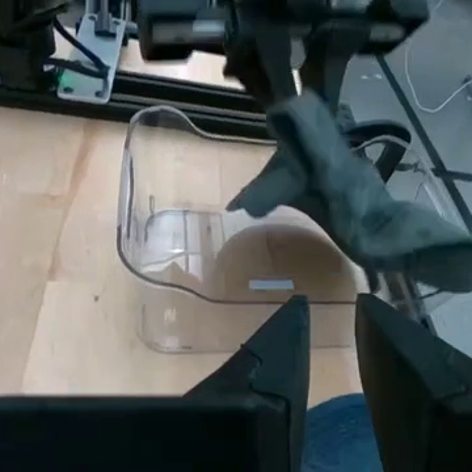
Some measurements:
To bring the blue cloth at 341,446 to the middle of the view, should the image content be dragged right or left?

Left.

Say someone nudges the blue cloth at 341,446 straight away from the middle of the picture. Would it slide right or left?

Right.

